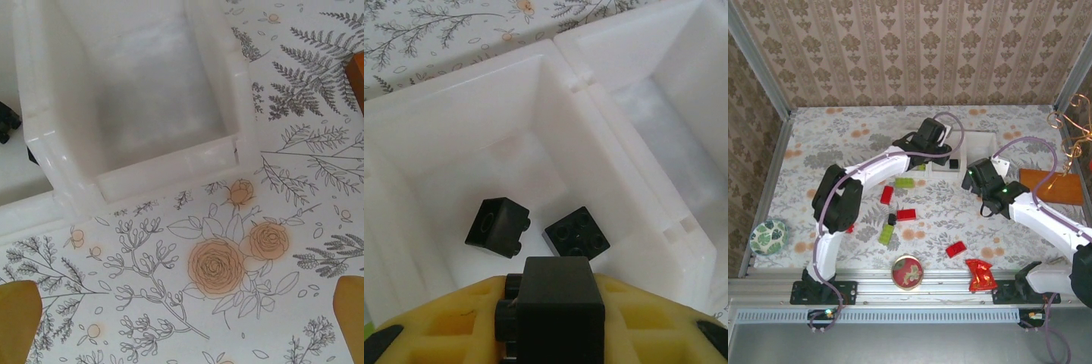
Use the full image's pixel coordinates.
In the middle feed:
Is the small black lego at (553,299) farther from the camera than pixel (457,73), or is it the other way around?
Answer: pixel (457,73)
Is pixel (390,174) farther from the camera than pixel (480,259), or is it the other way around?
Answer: pixel (480,259)
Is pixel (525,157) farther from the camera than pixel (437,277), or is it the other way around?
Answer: pixel (525,157)
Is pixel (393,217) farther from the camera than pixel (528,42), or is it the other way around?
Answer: pixel (528,42)
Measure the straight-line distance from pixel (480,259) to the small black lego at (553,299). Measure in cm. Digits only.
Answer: 13.7
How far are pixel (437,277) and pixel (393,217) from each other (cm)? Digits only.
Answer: 4.1
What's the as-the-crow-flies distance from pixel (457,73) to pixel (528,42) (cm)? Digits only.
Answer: 13.5
